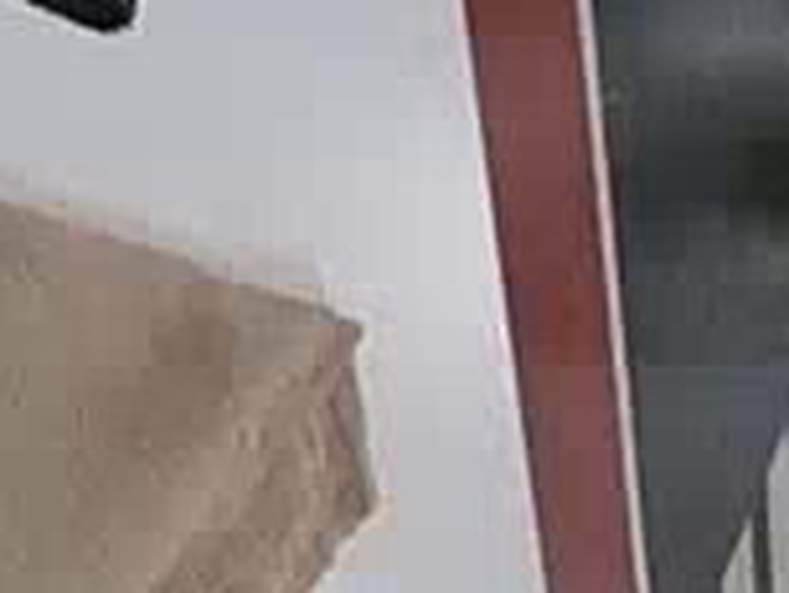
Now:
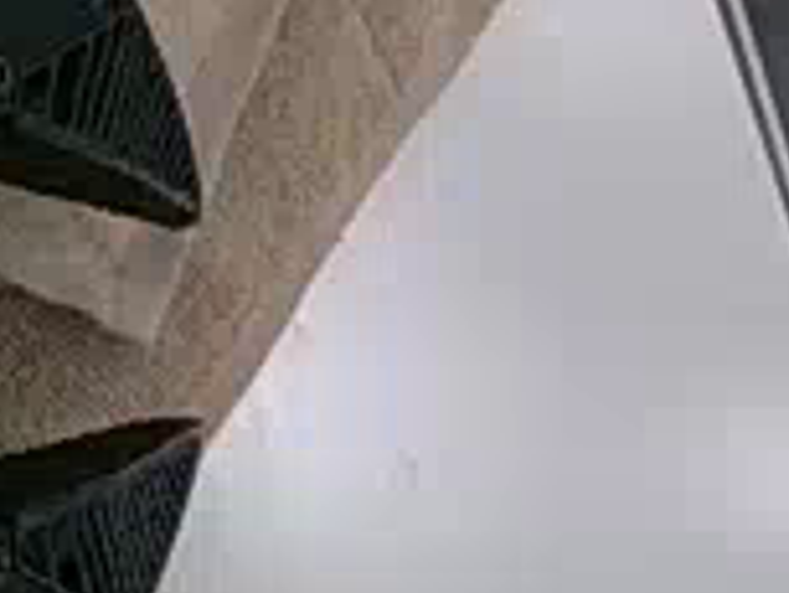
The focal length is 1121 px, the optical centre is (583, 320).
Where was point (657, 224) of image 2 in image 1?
out of view
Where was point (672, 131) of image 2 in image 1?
out of view
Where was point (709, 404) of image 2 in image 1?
out of view
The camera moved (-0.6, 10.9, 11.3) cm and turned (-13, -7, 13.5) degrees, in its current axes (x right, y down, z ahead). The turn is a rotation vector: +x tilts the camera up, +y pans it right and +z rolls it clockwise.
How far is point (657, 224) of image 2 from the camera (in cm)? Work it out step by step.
Same point in image 1: out of view, so can't triangulate
Depth by eye: about 47.2 cm
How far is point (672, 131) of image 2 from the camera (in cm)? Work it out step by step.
Same point in image 1: out of view, so can't triangulate
Depth by eye: about 49.1 cm
